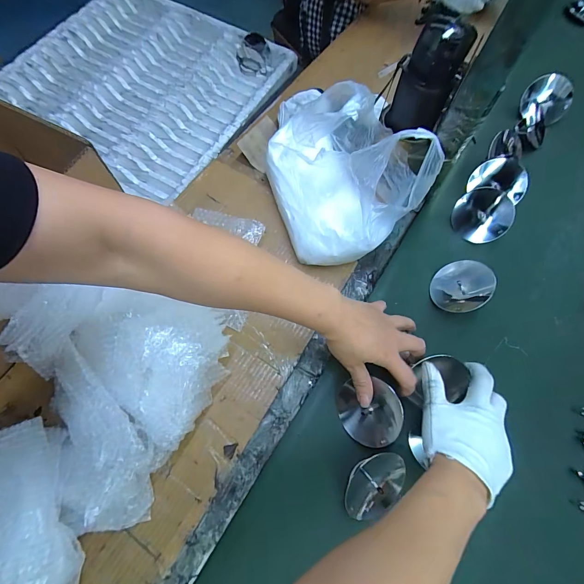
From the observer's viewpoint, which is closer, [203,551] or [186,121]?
[203,551]

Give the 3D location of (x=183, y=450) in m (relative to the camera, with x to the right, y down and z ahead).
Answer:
(-0.136, 0.200, 0.400)

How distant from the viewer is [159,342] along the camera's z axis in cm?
32.7

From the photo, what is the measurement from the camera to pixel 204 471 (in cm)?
39.3

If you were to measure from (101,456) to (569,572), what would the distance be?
52.4 centimetres

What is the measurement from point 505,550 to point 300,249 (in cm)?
44.4

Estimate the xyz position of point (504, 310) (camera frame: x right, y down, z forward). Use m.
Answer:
(0.314, 0.028, 0.470)

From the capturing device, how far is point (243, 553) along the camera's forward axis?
37.5 centimetres

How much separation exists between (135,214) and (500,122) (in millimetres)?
686

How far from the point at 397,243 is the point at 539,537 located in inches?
16.30

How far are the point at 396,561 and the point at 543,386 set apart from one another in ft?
1.174

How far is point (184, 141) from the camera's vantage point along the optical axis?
2.339 ft

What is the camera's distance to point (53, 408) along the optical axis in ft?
1.326

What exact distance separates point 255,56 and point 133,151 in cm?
39.5

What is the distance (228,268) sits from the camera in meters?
0.268

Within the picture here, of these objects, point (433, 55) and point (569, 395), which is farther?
point (569, 395)

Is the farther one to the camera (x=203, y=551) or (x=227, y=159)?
(x=227, y=159)

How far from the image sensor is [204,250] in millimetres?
255

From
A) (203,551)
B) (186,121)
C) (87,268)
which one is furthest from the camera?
(186,121)

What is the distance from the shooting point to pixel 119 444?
0.301 meters

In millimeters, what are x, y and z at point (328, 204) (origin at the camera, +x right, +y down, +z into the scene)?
(51, -124, 451)

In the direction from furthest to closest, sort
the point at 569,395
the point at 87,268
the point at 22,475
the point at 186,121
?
the point at 186,121 → the point at 569,395 → the point at 22,475 → the point at 87,268

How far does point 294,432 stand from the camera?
0.418 metres
